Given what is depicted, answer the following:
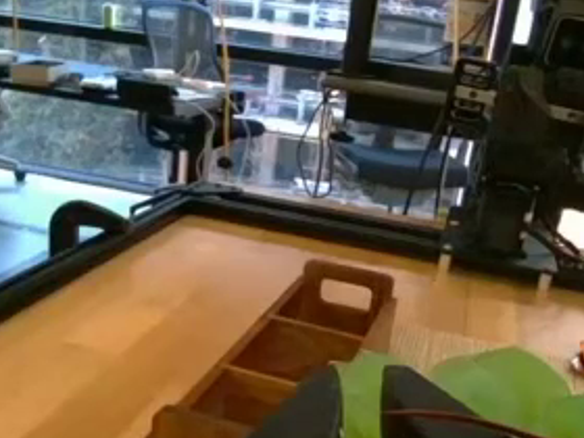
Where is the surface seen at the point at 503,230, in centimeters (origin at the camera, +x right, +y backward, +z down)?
(23.0, -73.0, 1.3)

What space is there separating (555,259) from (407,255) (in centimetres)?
16.1

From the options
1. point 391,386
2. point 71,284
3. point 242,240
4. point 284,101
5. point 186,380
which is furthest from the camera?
point 284,101

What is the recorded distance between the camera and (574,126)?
560 millimetres

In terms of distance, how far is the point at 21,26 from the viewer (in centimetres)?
321.8

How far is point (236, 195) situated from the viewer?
0.848m

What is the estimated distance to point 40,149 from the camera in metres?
3.282

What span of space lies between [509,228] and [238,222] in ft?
0.990

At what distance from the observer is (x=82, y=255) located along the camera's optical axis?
57.9cm

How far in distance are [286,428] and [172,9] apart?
313.9 centimetres

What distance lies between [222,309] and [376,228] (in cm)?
30.3

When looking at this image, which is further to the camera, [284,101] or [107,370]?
[284,101]

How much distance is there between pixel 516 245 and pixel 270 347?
15.60 inches

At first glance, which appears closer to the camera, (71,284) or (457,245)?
(71,284)

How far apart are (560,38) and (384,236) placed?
0.278 meters

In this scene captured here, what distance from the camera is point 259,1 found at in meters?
2.911

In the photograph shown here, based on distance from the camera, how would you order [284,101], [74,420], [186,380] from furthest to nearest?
[284,101], [186,380], [74,420]

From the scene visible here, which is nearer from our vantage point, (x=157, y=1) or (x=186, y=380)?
(x=186, y=380)

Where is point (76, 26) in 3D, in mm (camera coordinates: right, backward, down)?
(-985, -3185, -875)

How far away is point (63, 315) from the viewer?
0.499 metres

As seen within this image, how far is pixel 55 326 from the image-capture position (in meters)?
0.479

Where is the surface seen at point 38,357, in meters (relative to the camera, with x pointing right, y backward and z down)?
(-0.165, -0.434, 0.090)

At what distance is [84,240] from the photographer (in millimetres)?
637
